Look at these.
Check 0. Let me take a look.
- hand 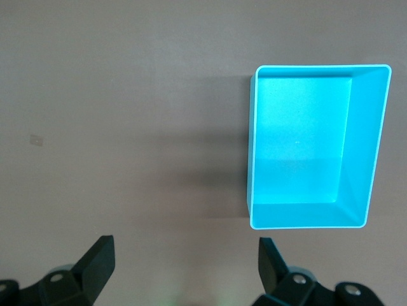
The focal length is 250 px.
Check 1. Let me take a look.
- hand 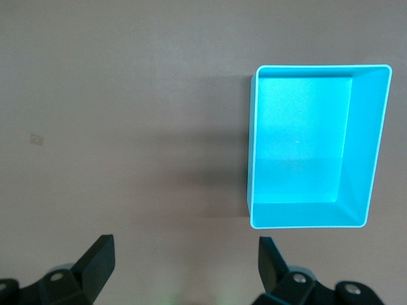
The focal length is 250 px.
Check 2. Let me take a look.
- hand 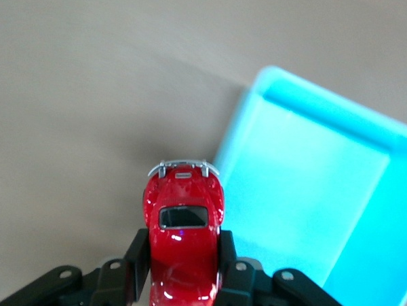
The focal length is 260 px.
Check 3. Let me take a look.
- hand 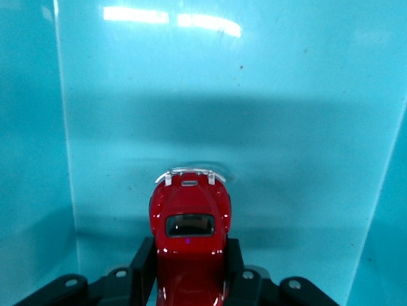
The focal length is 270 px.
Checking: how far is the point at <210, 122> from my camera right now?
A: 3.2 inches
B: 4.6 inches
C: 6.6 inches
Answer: C
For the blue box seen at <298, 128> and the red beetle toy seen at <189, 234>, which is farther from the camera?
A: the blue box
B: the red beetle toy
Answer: A
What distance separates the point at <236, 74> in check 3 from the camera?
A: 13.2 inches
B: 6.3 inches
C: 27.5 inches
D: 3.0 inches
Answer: B
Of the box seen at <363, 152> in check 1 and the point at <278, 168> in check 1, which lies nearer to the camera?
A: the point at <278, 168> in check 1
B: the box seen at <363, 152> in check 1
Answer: B
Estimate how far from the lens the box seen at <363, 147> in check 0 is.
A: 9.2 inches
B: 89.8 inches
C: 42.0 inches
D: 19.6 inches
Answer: D
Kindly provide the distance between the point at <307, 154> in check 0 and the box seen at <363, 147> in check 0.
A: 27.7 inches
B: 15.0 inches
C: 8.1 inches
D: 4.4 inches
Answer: D
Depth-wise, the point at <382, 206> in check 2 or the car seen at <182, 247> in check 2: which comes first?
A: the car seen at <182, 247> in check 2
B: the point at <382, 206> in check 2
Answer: A
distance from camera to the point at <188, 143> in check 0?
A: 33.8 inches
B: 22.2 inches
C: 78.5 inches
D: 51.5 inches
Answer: B
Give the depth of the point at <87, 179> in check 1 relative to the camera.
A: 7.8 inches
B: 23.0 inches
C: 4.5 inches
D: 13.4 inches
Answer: B
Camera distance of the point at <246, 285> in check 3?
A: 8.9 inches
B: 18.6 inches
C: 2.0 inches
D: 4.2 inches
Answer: D
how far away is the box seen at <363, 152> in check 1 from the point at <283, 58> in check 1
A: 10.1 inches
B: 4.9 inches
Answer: A
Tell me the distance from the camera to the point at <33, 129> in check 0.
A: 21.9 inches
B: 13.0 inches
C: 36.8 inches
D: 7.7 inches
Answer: A
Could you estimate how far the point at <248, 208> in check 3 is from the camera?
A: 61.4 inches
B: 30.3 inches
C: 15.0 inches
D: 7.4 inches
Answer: D
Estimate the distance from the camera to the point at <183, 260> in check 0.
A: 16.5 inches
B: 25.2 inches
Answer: B
